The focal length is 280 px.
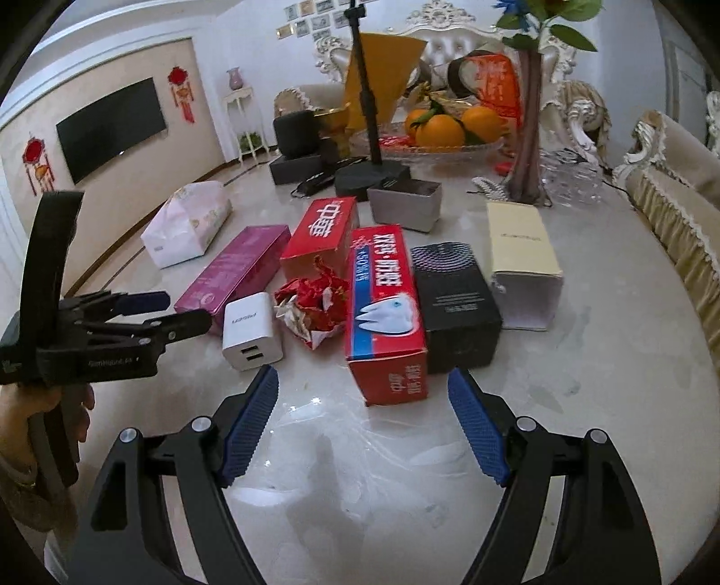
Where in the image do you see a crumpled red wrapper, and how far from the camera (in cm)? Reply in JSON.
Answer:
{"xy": [314, 307], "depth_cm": 17.1}

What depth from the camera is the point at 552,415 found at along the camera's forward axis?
4.62 inches

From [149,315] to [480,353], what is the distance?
12.35 inches

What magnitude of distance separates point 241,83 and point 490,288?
373.7 centimetres

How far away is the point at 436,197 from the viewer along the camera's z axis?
9.62 inches

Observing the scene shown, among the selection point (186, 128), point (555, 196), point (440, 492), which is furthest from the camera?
point (186, 128)

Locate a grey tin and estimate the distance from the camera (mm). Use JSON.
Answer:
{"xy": [405, 203], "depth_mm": 250}

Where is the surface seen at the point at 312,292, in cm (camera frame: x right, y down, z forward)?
(-3.3, -0.2, 17.3)

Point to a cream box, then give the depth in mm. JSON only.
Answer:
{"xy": [522, 257], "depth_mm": 147}

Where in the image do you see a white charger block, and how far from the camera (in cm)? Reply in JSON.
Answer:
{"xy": [249, 328], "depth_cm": 16.4}

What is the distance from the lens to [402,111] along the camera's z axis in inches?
23.60

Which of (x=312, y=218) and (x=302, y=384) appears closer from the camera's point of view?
(x=302, y=384)

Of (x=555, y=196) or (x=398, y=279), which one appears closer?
(x=398, y=279)

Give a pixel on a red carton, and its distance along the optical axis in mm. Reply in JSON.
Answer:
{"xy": [321, 234], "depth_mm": 218}

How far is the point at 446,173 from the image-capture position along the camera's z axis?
1.240 feet

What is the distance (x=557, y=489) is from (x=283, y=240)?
279 millimetres

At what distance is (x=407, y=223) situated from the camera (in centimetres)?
26.5

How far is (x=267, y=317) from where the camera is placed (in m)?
0.17

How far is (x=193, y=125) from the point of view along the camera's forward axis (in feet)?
7.65

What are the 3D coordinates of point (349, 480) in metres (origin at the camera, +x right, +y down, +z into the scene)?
(-0.007, 0.092, 0.115)

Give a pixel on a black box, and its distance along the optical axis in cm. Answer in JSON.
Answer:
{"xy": [455, 297], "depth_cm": 14.0}

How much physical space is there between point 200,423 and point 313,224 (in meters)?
0.19

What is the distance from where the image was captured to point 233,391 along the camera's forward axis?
0.528ft
